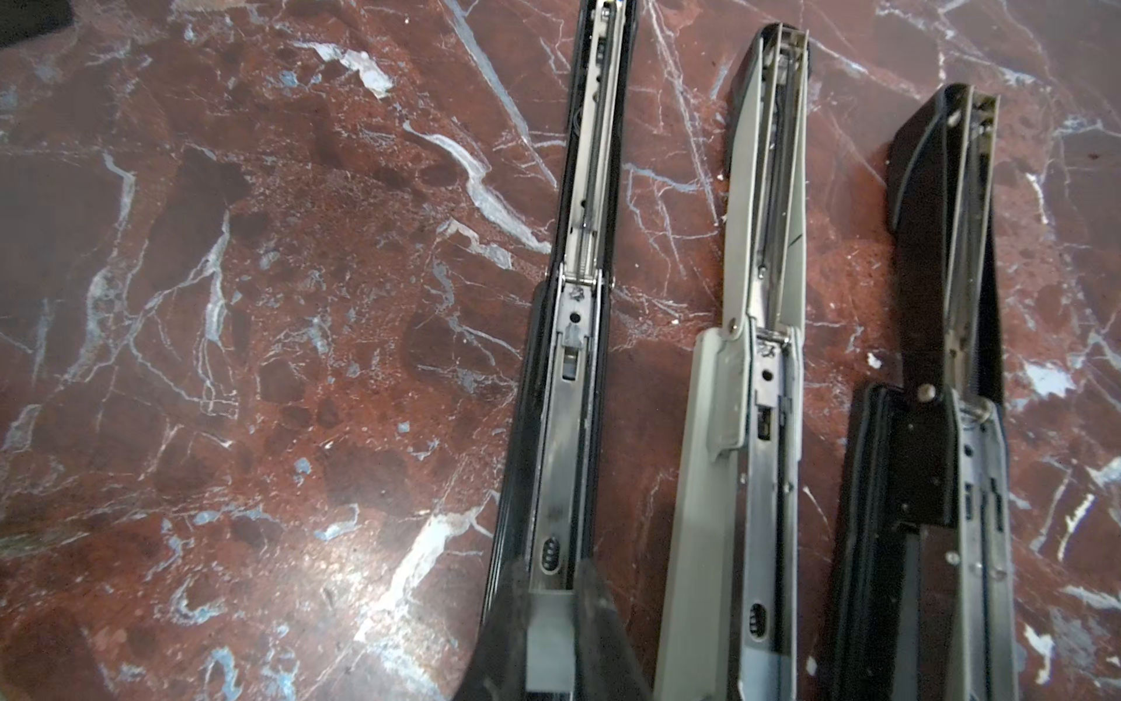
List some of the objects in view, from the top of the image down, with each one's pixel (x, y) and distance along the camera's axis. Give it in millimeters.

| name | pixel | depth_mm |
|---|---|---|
| black plastic part | [737, 94] | 192 |
| black plastic part | [901, 478] | 141 |
| black plastic part | [514, 526] | 133 |

